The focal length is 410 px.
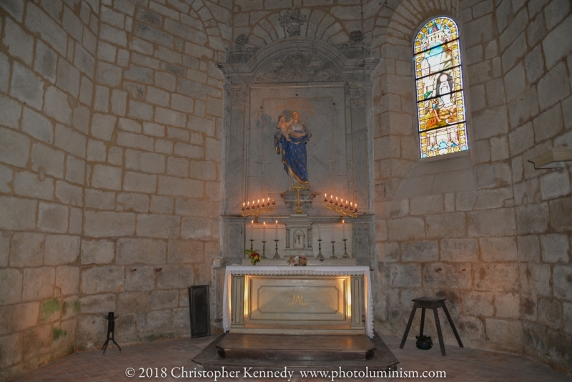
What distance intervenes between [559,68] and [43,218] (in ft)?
21.3

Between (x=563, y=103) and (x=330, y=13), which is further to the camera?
(x=330, y=13)

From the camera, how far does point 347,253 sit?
7.20 metres

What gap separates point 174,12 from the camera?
761cm

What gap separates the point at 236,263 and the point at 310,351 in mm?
2729

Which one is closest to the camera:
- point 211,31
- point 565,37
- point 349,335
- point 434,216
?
point 565,37

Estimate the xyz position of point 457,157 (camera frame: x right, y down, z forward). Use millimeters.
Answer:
(2864, -556, 6906)

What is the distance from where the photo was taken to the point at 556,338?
4.87m

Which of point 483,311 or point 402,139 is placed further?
point 402,139

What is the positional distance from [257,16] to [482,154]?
5138 mm

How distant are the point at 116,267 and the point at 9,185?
85.7 inches

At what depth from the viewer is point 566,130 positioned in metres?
4.63

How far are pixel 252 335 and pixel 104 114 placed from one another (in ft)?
13.5

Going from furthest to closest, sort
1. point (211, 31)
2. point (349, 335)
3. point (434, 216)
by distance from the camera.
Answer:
point (211, 31), point (434, 216), point (349, 335)

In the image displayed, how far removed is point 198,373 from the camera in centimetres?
475

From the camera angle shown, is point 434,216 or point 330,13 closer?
point 434,216

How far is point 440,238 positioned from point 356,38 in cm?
412

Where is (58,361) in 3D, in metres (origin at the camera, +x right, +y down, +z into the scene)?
(-2.94, 2.20, 5.34)

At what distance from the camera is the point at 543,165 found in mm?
4508

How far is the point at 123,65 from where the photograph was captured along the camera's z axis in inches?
271

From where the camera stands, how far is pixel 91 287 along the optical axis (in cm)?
614

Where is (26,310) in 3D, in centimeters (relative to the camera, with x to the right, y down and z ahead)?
(-309, 142, 492)

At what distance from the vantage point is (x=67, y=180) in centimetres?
577
